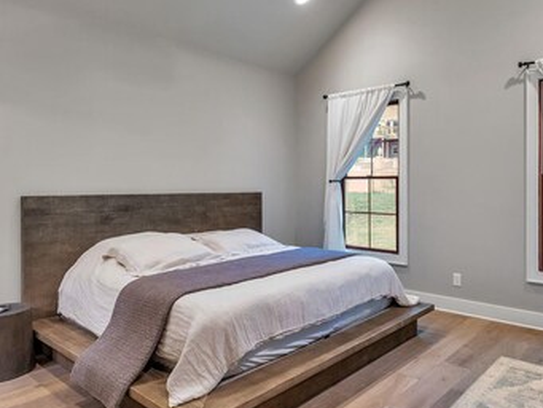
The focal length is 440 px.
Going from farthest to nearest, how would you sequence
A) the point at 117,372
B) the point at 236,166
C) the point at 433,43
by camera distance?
1. the point at 236,166
2. the point at 433,43
3. the point at 117,372

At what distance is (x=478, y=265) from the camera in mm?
3763

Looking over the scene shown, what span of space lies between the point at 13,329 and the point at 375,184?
3.34 meters

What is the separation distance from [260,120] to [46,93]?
215 centimetres

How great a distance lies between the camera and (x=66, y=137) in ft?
12.3

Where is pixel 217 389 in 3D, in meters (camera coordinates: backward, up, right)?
(-2.30, -0.92, -0.24)

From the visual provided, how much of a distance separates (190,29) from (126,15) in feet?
1.89

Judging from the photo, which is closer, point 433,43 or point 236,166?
point 433,43

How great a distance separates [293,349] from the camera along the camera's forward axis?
8.88 feet

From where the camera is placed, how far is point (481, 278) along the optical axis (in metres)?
3.75

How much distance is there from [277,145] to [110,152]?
1969 mm

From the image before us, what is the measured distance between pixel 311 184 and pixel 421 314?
7.71 feet

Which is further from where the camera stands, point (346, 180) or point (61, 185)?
point (346, 180)

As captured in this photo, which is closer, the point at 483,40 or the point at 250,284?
the point at 250,284

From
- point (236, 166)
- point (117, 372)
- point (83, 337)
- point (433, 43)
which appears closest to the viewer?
point (117, 372)

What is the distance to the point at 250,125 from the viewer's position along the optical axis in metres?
5.01

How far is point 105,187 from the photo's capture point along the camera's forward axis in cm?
397

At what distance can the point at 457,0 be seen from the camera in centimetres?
381

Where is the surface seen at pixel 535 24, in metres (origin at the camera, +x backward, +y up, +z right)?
(-3.30, 1.52, 2.23)

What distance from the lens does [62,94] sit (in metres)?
3.72

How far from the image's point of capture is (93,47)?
386cm

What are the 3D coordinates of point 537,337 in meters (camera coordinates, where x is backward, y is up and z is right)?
(-3.26, -1.08, 2.15)

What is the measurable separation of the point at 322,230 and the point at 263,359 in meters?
2.76
